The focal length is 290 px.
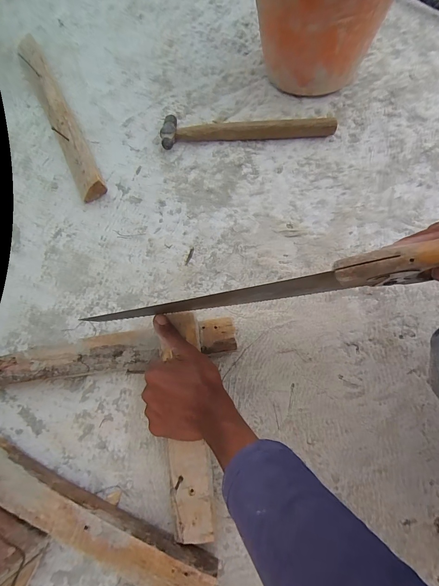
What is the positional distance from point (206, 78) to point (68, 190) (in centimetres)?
39.0

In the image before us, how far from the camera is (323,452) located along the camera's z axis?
0.406m

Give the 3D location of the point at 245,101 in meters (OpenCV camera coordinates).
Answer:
(0.054, -0.402, 0.622)

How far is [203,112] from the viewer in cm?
61.3

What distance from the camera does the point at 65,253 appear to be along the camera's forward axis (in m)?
0.517

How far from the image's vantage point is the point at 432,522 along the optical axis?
37.5cm

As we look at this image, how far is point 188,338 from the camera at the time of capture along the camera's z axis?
1.309ft

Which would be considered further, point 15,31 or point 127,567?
point 15,31

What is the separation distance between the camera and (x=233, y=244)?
0.515 meters

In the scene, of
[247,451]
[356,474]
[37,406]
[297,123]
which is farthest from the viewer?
[297,123]

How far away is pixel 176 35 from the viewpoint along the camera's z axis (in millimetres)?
682

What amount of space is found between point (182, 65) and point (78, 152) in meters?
0.328

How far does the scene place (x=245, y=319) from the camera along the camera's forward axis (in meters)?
0.473

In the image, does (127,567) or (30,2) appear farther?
(30,2)

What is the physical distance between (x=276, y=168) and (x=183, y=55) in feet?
1.204

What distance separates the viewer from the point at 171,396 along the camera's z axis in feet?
1.161

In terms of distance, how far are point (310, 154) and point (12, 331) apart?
0.612 meters

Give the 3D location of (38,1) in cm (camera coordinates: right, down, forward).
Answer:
(-43.7, -70.4, 71.3)

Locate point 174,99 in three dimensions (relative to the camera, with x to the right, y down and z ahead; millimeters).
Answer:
(-96, -413, 631)

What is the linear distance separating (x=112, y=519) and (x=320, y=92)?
80.4cm

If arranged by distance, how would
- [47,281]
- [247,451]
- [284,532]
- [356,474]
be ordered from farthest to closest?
[47,281], [356,474], [247,451], [284,532]

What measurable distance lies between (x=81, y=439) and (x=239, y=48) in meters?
0.837

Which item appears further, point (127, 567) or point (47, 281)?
point (47, 281)
